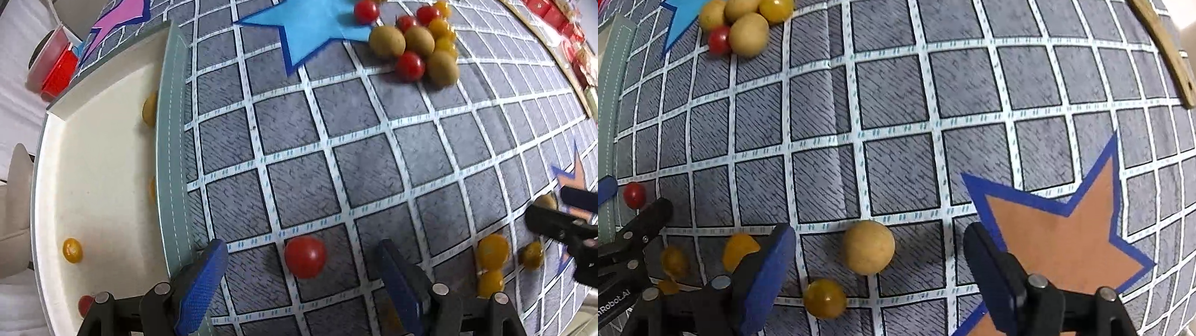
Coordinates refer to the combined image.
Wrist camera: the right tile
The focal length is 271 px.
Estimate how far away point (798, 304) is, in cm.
13.1
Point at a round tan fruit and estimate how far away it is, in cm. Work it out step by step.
Pixel: (869, 246)
Edges: (842, 246), (895, 250)
Span in pixels = √((895 − 842)² + (250 − 246)²) = 53 px
Real span ≈ 2.4 cm
Depth = focal length × real span ÷ span in pixels = 271 × 2.4 ÷ 53 = 12.3 cm
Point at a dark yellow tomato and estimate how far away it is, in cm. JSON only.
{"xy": [824, 297], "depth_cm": 11.5}
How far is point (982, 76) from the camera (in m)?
0.13
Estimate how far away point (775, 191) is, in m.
0.14
